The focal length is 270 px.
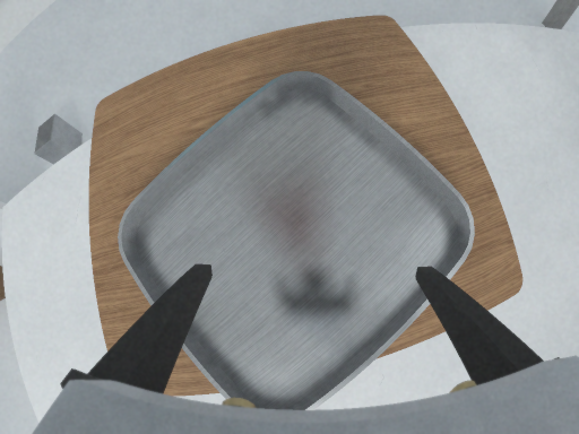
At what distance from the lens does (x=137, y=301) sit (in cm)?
23.8

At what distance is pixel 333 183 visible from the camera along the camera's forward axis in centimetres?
24.5

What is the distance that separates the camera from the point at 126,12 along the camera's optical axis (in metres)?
1.39

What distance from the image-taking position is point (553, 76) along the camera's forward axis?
26.0 centimetres

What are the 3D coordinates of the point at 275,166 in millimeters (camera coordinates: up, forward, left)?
(48, 253, 13)

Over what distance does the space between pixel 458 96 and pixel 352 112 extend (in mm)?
146

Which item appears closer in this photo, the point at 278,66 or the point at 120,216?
the point at 120,216

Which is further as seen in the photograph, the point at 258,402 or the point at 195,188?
the point at 195,188

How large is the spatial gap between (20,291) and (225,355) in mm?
350

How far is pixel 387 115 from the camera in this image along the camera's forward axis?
260 millimetres

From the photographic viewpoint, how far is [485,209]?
0.23 m

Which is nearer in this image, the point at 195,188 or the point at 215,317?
the point at 215,317

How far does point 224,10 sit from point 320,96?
1491mm

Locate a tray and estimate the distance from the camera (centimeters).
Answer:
(296, 241), 23.5 centimeters

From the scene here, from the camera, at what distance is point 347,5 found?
1.16 m

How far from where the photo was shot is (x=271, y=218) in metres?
0.24

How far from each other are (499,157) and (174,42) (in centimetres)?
157.8

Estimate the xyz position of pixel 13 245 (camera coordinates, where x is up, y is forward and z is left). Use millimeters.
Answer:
(-47, 274, 447)
